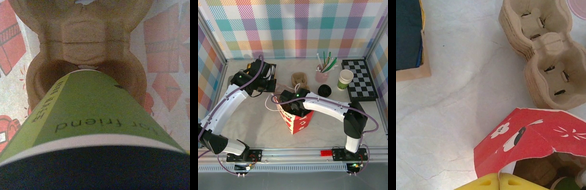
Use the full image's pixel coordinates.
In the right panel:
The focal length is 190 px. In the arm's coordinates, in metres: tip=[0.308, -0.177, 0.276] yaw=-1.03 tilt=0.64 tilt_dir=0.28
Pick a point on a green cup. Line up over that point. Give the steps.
Green cup: at (568, 185)
Spot straight below the gripper: (471, 153)
Error right in the picture ≈ 0.137 m
Error up in the picture ≈ -0.045 m
Picture right, in the arm's axes = (cos(yaw), sin(yaw)) = (cos(-1.03), sin(-1.03)) = (0.515, -0.857)
Picture up, in the arm's axes = (-sin(yaw), cos(yaw)) = (0.857, 0.515)
Move = error right × picture right + error up × picture up = 0.137 × (0.515, -0.857) + (-0.045) × (0.857, 0.515) = (0.032, -0.141) m
Target = tip + move = (0.308, -0.177) + (0.032, -0.141) = (0.340, -0.318) m
Distance to move = √(0.032² + (-0.141)²) = 0.145 m
Already lined up (within 0.02 m)? 0.145 ≥ 0.02, so no
